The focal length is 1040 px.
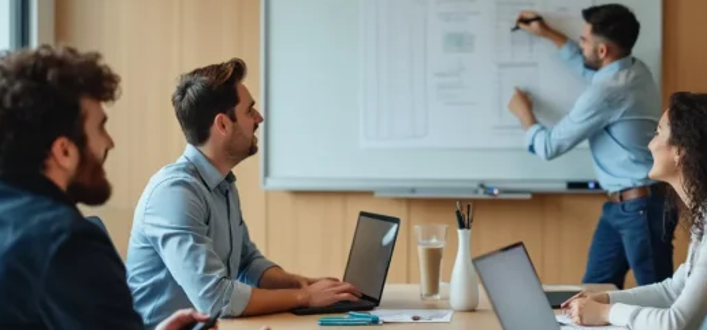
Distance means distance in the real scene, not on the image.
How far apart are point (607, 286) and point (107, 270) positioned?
1803mm

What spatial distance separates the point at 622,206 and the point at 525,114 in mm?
569

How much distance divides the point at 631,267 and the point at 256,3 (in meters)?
1.81

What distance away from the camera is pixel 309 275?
4281 millimetres

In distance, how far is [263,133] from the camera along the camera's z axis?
4.22m

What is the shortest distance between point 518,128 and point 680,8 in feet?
2.61

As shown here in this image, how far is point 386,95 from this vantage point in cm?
416

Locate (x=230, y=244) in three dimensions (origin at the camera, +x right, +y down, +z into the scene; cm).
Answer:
(-32, 21, 272)

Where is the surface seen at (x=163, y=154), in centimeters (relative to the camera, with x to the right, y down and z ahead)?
(-78, -5, 431)

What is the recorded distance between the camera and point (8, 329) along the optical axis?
56.5 inches

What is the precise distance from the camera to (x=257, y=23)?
13.9ft

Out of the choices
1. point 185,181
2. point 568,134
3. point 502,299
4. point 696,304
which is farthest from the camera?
point 568,134

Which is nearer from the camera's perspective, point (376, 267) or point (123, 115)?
point (376, 267)

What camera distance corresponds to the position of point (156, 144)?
432cm

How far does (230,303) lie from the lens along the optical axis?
7.96 feet

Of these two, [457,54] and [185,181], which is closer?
[185,181]

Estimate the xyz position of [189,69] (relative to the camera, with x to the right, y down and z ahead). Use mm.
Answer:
(-671, -392, 4298)

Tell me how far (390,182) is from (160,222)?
182 cm

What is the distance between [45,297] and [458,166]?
287cm

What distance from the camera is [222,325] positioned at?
2365 millimetres

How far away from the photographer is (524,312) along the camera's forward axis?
1.82 meters

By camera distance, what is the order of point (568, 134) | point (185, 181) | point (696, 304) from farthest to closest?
1. point (568, 134)
2. point (185, 181)
3. point (696, 304)
